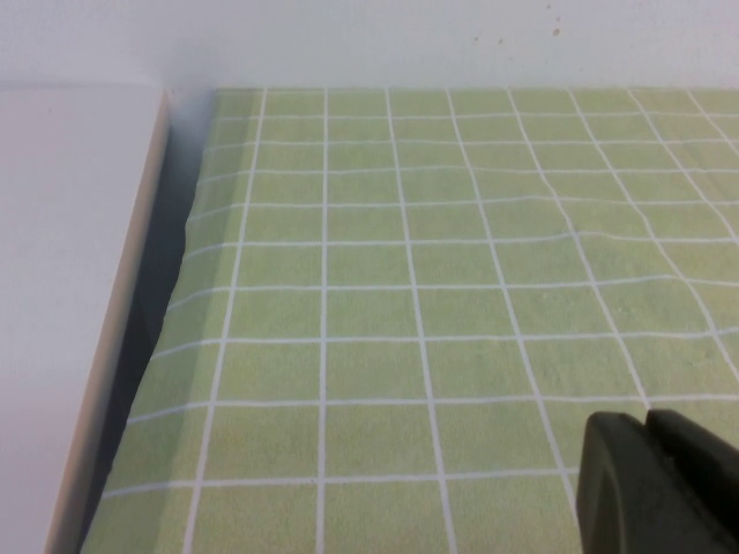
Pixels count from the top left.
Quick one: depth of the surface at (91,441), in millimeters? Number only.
323
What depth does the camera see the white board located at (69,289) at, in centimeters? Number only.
38.5
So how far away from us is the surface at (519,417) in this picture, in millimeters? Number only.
323
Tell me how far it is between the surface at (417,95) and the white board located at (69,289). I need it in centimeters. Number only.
33.7
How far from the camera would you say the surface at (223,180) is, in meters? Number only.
0.480
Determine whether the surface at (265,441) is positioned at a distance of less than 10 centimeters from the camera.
No
